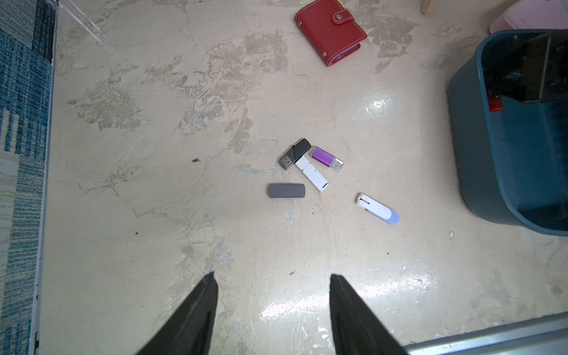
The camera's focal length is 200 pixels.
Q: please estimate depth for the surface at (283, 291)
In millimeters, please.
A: The camera is 271 millimeters from the surface at (283, 291).
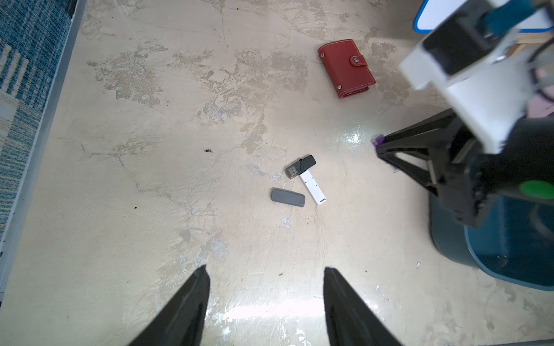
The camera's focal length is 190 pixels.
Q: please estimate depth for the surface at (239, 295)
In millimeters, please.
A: The camera is 274 millimeters from the surface at (239, 295).
